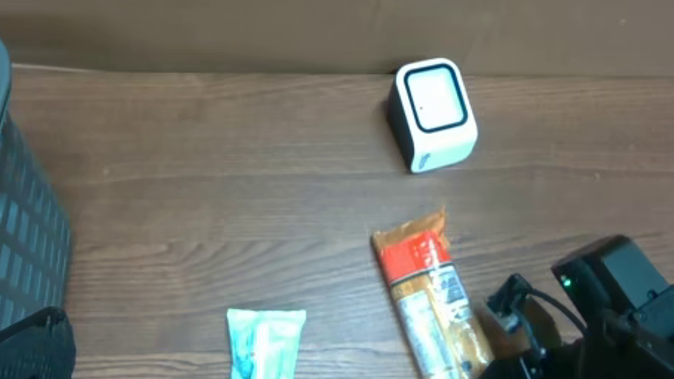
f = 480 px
<question>How far away from the viewer does the spot at 564,5 sit?
A. 28.2 centimeters
B. 62.1 centimeters
C. 41.8 centimeters</question>
<answer>B.</answer>
<question>i need the depth for the spot at 670,293
A. 20.1 centimeters
B. 37.2 centimeters
C. 5.9 centimeters
D. 10.8 centimeters</question>
<answer>B.</answer>
<question>Give me the depth of the spot at 584,64.
A. 73.6 centimeters
B. 18.1 centimeters
C. 9.0 centimeters
D. 36.5 centimeters</question>
<answer>A.</answer>
<question>What's the depth to the spot at 603,153?
A. 69.9 centimeters
B. 38.9 centimeters</question>
<answer>A.</answer>
<question>Depth reading at the spot at 214,234?
A. 58.0 centimeters
B. 85.6 centimeters</question>
<answer>A.</answer>
